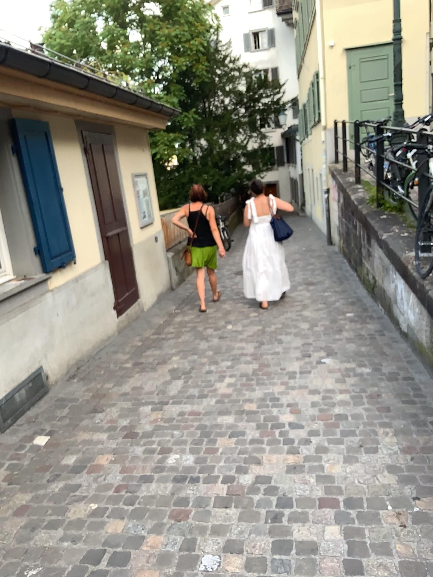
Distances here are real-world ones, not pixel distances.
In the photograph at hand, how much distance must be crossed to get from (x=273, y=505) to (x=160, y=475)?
2.22 ft

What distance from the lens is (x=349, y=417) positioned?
122 inches

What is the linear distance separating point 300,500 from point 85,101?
3823mm

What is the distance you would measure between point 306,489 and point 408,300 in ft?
7.77

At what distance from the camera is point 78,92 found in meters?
4.29

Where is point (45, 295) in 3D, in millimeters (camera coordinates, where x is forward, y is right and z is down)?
(4051, -1438, 71)

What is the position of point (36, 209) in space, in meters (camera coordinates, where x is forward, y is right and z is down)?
(4.07, -1.52, -0.65)

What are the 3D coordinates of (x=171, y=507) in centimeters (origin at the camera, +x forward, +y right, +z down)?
(238, -23, 108)

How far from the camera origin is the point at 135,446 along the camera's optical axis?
302 centimetres

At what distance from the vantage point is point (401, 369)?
376cm

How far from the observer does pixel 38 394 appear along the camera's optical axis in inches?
150

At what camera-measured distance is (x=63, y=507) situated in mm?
2475

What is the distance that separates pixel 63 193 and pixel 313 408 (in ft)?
9.70

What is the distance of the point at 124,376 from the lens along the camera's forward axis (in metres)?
4.30

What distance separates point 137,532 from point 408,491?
1284mm

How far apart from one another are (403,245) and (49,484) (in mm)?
3493

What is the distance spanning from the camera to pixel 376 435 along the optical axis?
9.31ft

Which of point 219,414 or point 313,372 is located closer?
point 219,414

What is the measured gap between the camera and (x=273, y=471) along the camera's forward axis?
259 centimetres
